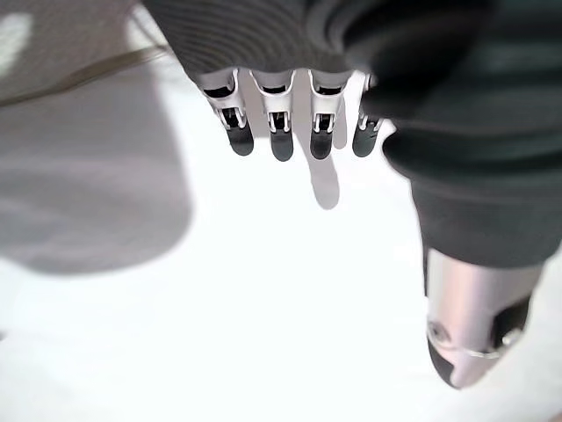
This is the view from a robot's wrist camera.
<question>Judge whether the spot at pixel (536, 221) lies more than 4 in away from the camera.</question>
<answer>Nope</answer>
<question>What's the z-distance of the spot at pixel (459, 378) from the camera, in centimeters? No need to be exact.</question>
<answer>Around 10 cm</answer>
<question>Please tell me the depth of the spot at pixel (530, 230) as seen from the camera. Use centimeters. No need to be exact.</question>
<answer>Around 6 cm</answer>
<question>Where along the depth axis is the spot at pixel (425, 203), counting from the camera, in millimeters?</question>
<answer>Around 69 mm</answer>
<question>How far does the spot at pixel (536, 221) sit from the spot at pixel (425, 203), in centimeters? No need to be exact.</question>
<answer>Around 2 cm</answer>
